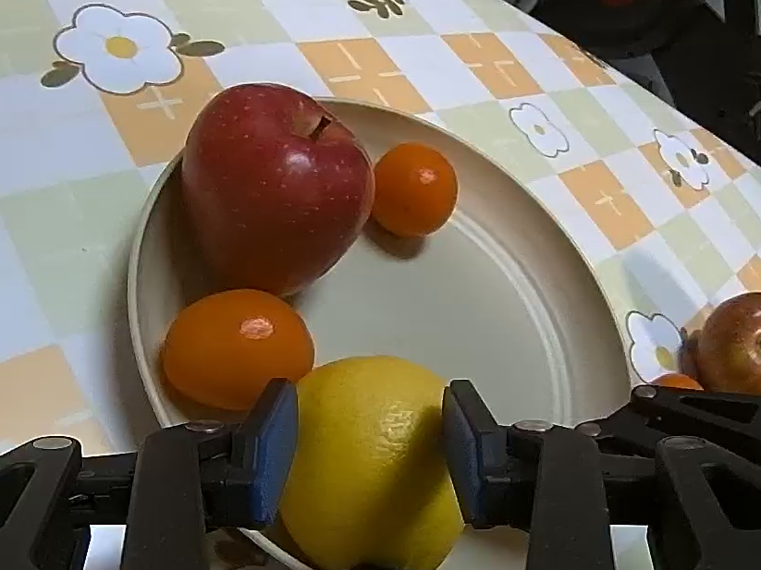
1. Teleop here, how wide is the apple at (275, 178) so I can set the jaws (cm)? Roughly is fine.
~6 centimetres
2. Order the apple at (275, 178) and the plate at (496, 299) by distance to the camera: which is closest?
the apple
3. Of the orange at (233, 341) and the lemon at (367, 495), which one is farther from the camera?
the orange
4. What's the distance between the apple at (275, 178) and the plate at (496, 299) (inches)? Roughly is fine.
~5 inches
